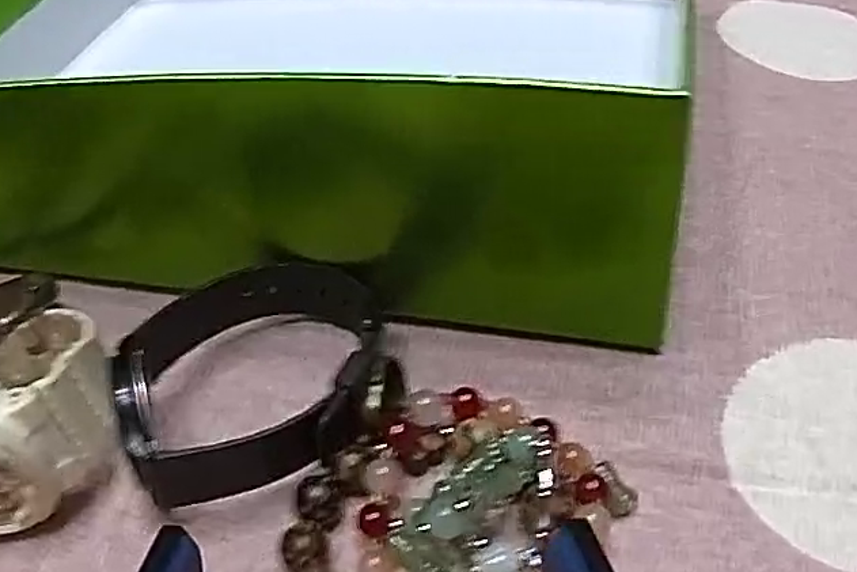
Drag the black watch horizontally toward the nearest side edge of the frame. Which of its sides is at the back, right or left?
right

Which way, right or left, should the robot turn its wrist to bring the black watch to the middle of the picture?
left

